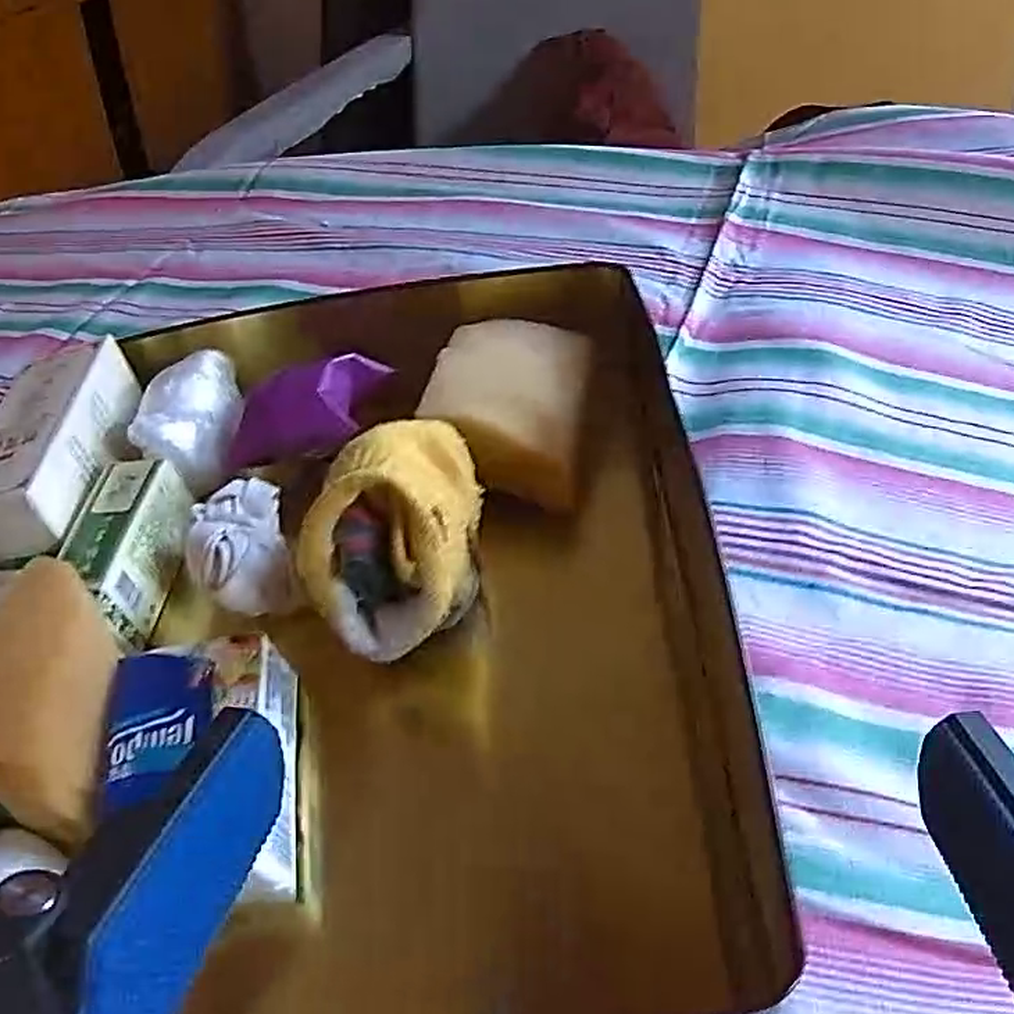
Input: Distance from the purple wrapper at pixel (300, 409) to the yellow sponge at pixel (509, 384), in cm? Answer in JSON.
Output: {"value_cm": 7.7}
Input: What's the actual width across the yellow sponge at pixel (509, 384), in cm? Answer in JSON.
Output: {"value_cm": 5.5}
